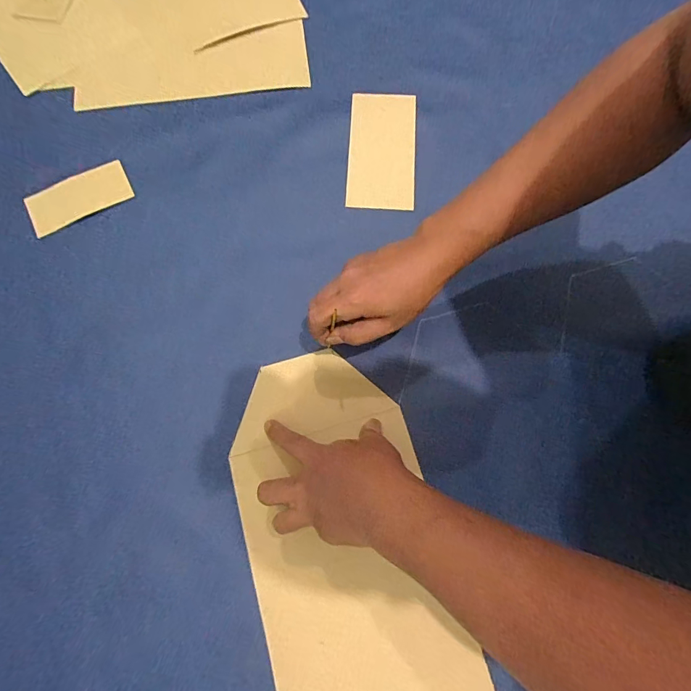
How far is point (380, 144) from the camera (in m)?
0.485
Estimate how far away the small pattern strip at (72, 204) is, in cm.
46.7
